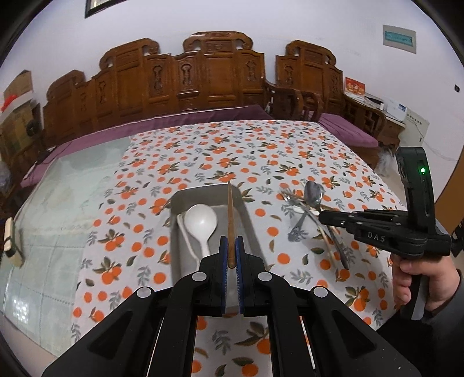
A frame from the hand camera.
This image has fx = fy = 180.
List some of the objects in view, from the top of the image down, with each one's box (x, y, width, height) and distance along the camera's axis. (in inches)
carved wooden sofa: [44, 31, 259, 114], 39.1 in
carved wooden sofa: [276, 40, 110, 128], 44.4 in
purple seat cushion: [21, 104, 252, 84], 44.9 in
purple seat cushion: [318, 113, 60, 35], 36.9 in
metal spoon: [304, 181, 45, 89], 9.4 in
gray plastic tray: [170, 184, 96, 99], 13.2 in
white plastic spoon: [184, 204, 33, 54], 11.8 in

